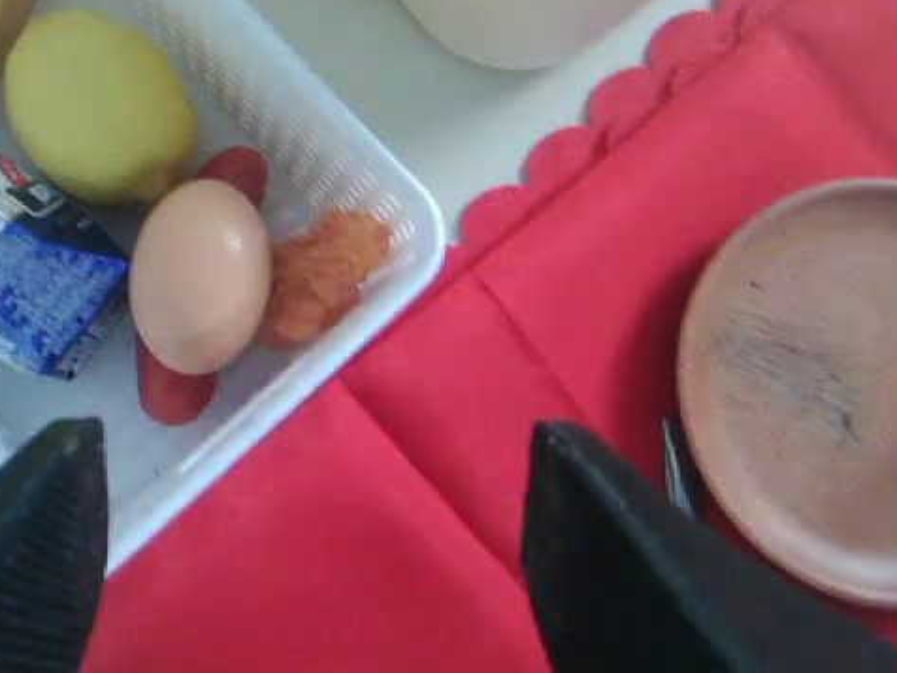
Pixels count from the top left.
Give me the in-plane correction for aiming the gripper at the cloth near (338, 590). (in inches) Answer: Right: 0.2 inches / down: 5.7 inches.
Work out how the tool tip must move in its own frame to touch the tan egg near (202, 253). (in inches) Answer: Left: 1.3 inches / down: 0.9 inches / forward: 5.6 inches.
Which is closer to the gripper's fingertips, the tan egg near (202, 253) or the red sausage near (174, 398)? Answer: The tan egg.
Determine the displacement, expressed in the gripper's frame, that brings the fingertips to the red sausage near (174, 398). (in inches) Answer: Left: 1.8 inches / down: 3.1 inches / forward: 6.1 inches.
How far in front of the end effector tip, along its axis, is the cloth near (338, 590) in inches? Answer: 5.8 inches.
